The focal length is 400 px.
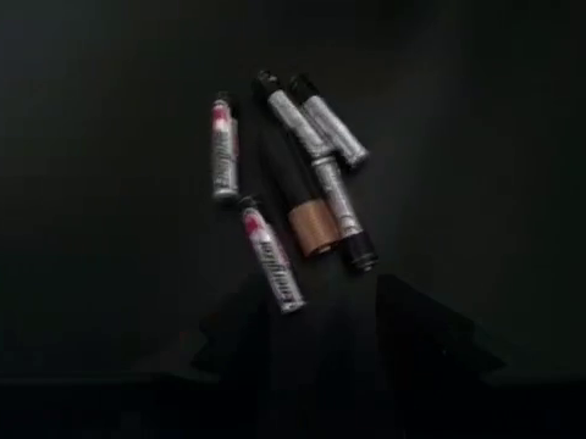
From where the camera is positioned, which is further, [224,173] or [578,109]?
[578,109]

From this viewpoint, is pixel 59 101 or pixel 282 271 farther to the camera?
pixel 59 101

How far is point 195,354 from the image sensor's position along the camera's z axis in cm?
6.4

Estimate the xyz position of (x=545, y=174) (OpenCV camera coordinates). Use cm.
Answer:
(9.8, -1.7, 15.7)

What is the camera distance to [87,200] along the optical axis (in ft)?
0.48

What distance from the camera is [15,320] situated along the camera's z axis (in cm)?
13.3

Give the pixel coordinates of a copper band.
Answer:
(311, 228)

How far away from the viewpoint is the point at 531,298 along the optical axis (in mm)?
143

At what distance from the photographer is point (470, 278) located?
14.4 cm

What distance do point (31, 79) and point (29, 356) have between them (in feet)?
0.36

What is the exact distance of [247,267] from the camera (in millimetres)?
142

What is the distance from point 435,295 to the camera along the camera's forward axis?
5.58 inches

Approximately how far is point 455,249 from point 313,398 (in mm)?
74

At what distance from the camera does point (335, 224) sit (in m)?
0.14

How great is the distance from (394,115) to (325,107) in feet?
0.10

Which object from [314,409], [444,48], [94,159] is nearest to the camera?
[314,409]

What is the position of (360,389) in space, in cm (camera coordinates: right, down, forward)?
(2.3, 5.7, 13.2)

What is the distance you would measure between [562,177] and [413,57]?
0.250 feet
